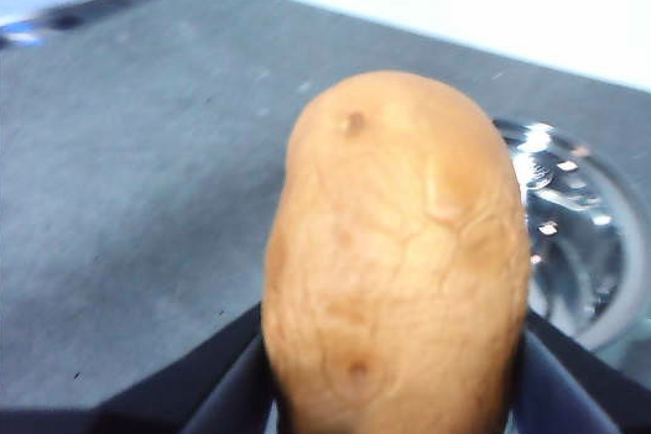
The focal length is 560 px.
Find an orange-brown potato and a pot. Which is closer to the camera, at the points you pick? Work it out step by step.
Orange-brown potato: at (397, 278), depth: about 8.7 cm
Pot: at (588, 252), depth: about 44.3 cm
Comparison: 8.7 < 44.3
Closer: orange-brown potato
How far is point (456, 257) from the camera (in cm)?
9.1
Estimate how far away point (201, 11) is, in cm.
84.8
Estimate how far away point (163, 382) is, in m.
0.087
